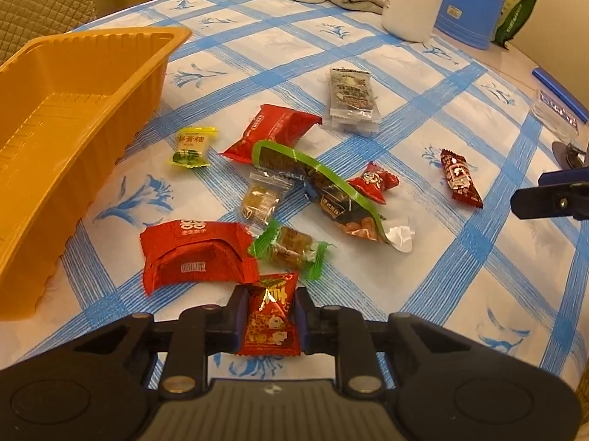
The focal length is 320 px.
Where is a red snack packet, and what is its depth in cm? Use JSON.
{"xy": [182, 251], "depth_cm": 15.9}
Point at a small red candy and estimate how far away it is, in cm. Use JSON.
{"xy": [376, 180], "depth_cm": 20.0}
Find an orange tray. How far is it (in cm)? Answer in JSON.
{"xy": [28, 151], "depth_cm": 22.8}
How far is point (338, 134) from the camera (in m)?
0.252
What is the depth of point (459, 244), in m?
0.200
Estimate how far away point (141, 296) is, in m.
0.168
